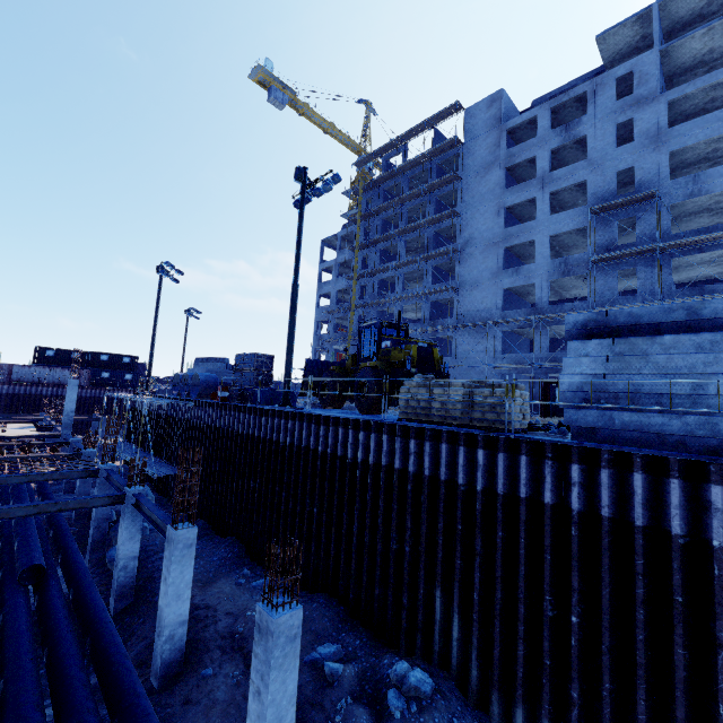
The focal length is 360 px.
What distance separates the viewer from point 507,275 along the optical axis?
110 feet

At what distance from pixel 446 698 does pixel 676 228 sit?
37370 millimetres

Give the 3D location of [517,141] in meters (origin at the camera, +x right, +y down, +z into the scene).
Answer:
(16.27, -22.85, 37.59)

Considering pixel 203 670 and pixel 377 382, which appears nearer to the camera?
pixel 203 670

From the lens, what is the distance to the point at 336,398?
17.6m

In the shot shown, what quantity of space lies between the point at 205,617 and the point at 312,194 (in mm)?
18277

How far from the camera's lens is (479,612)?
820 centimetres

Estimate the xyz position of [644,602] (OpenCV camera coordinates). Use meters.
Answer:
(4.87, 4.15, 6.23)

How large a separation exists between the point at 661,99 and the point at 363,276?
30697 mm

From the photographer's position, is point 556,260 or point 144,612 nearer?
point 144,612

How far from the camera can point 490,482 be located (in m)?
8.48

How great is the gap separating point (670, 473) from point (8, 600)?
1754 cm

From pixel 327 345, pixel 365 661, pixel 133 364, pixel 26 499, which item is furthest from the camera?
pixel 133 364

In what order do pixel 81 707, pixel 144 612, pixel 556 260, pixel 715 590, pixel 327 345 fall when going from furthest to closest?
pixel 327 345, pixel 556 260, pixel 144 612, pixel 81 707, pixel 715 590

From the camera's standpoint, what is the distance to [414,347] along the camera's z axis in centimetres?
1390

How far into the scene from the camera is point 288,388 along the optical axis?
16.1 metres

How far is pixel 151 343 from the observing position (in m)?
31.5

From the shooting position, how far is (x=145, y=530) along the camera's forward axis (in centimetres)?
1727

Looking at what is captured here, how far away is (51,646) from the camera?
924 centimetres

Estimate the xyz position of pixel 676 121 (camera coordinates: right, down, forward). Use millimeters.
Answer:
(25130, -19175, 28875)

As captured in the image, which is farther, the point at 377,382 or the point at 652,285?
the point at 652,285

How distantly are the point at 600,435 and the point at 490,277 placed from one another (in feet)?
97.7

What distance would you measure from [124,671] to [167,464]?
15449mm
